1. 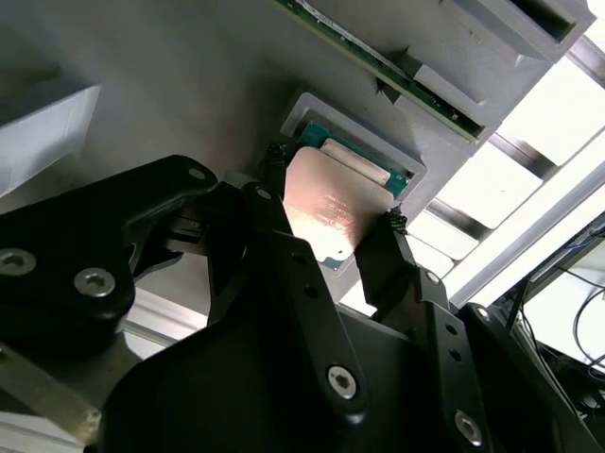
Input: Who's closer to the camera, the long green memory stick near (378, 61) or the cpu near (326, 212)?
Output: the long green memory stick
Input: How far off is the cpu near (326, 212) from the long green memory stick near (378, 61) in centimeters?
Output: roughly 5.6 centimetres
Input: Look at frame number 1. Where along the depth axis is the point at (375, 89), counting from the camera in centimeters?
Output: roughly 14.1 centimetres
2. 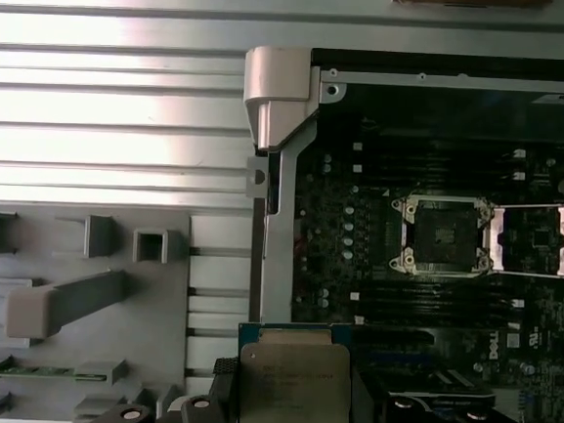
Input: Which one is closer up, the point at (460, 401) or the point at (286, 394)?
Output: the point at (286, 394)
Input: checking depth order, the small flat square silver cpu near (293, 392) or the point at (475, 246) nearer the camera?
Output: the small flat square silver cpu near (293, 392)
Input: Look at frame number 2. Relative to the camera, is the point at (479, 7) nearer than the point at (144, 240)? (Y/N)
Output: N
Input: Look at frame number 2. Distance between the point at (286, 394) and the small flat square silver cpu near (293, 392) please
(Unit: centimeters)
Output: roughly 0.3 centimetres
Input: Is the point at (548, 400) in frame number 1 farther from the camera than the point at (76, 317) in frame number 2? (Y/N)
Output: N
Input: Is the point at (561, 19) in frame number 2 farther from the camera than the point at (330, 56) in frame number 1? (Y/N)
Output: Y
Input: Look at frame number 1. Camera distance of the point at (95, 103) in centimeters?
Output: roughly 14.7 centimetres
